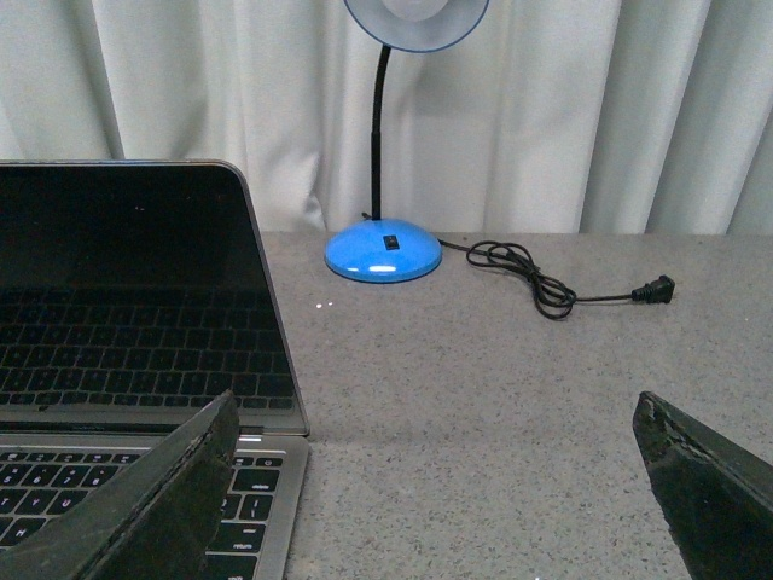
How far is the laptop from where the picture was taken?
approximately 28.2 cm
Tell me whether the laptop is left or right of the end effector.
left
